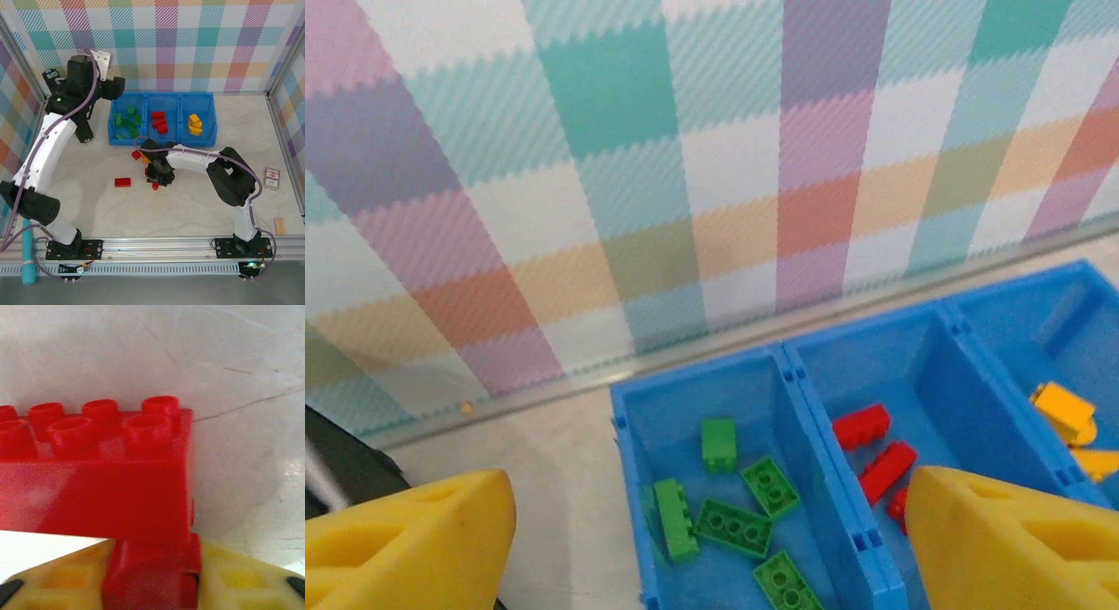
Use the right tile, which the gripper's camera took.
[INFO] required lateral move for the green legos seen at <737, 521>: right
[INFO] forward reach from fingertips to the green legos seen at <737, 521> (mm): 235
